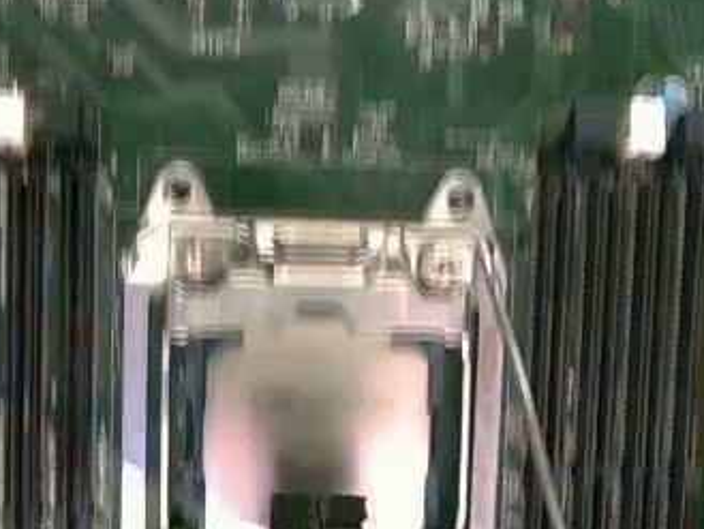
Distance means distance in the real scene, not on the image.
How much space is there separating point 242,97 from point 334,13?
0.024 m

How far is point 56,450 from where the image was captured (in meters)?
0.166

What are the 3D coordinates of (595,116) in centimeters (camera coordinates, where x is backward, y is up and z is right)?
(-15.6, 2.7, 4.4)

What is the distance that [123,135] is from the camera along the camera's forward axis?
162 mm

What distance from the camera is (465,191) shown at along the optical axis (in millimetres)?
171

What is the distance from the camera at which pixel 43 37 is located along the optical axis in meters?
0.158

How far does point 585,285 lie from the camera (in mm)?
174

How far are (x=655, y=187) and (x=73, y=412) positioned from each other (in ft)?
0.402

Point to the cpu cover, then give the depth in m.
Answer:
(307, 255), 0.164 m

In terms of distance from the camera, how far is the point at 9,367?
163 millimetres

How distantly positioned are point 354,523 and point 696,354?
0.078 meters

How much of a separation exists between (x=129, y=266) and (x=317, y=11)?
6.2cm

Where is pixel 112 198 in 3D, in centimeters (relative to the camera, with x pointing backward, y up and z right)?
(-16.3, 1.3, -4.7)

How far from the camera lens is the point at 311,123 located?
6.54 inches

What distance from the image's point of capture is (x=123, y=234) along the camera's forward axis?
163 millimetres
